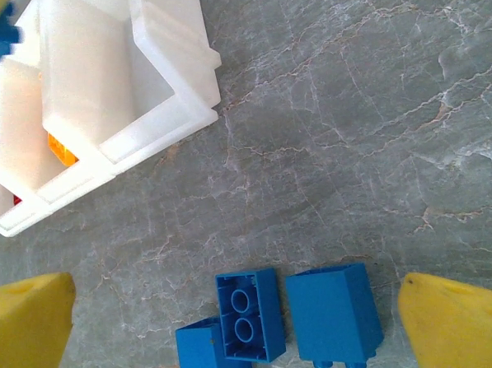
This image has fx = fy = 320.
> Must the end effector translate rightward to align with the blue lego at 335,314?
yes
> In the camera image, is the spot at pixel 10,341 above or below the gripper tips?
In the camera image, the spot at pixel 10,341 is below the gripper tips.
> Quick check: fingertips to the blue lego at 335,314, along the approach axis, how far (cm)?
3 centimetres in the pointing direction.
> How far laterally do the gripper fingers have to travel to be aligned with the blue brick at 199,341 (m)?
Probably 0.02 metres left.
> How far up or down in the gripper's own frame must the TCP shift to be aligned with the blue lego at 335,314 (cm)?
It's 5 centimetres down.
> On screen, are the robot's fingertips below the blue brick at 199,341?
No.
